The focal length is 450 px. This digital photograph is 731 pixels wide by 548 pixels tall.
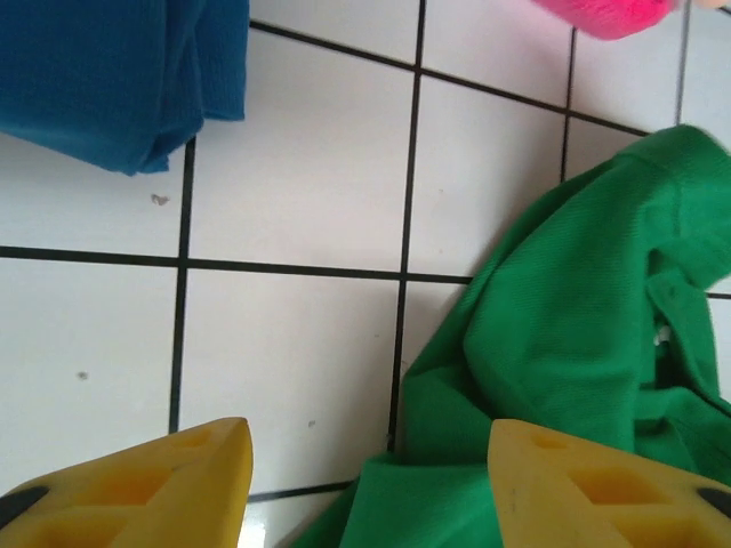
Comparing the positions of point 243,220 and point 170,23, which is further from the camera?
point 243,220

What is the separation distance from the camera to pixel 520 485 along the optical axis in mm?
78

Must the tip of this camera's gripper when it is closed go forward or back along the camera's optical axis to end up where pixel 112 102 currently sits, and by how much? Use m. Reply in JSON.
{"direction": "forward", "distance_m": 0.030}

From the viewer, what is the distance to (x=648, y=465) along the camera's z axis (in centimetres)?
7.0

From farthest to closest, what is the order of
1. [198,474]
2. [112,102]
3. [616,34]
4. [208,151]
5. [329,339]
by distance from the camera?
[616,34] > [329,339] > [208,151] > [112,102] > [198,474]

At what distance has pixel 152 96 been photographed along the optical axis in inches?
5.09

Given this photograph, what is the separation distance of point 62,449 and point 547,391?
0.21 metres

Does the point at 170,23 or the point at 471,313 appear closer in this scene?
the point at 170,23

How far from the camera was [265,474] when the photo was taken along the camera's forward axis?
19.6cm

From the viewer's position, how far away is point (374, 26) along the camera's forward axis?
0.677ft

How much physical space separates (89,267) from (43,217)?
0.074 ft

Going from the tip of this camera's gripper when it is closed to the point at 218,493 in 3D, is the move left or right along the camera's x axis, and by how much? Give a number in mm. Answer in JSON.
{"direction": "left", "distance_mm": 26}

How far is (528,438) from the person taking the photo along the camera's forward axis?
0.259 ft

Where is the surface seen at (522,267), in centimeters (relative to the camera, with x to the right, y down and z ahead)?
(7.9, -0.4, 22.5)

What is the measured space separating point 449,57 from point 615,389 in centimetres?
18.2

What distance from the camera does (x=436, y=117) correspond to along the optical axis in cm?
22.2

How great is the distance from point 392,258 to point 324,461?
99 millimetres

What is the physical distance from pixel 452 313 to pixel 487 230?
0.159 ft

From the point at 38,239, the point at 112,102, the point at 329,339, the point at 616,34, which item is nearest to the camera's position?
the point at 112,102

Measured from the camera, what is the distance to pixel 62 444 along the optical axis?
16.4 cm

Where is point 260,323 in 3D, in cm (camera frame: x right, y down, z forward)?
(-4.4, 2.0, 19.2)

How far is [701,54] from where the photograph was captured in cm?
30.4

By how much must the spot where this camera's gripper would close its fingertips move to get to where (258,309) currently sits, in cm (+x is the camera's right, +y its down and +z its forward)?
(-4.6, -2.0, 9.8)

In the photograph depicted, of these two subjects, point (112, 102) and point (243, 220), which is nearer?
point (112, 102)

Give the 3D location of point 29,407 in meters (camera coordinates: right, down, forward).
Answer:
(-0.120, 0.047, 0.160)

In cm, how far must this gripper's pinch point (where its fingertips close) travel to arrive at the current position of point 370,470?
10.1

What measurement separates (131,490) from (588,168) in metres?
0.28
